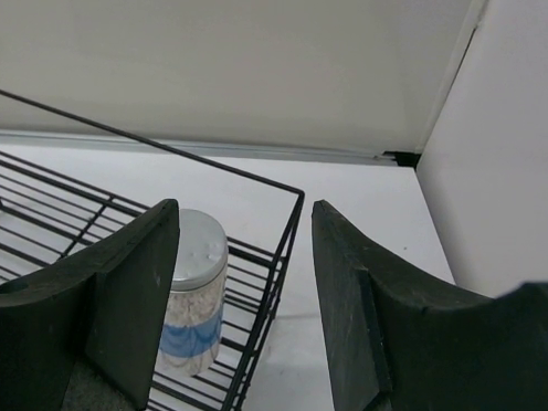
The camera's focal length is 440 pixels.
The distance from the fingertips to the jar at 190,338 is 0.204 m.
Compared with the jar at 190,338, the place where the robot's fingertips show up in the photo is higher.
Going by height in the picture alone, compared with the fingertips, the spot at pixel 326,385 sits lower.
